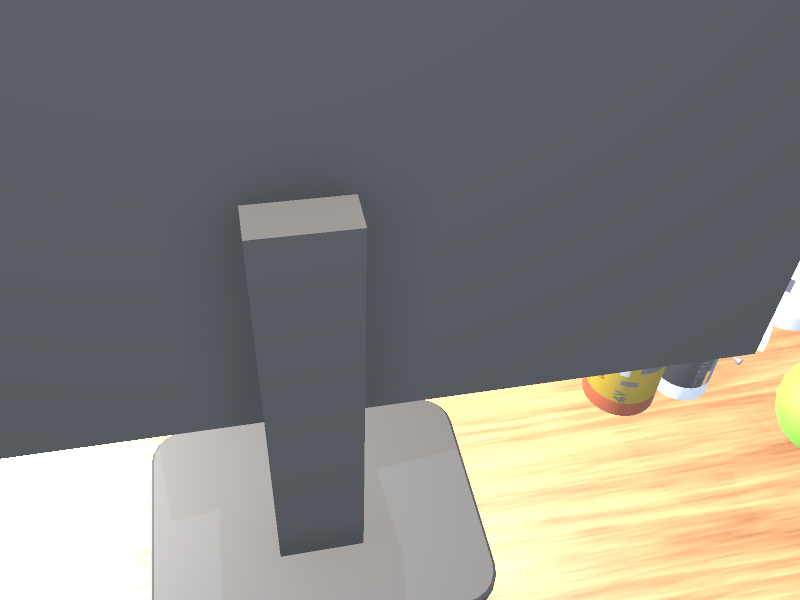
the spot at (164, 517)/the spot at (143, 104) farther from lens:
The spot at (164, 517).
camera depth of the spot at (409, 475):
60.7cm.
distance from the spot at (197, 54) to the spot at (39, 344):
17.8cm.
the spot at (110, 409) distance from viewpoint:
46.7cm.
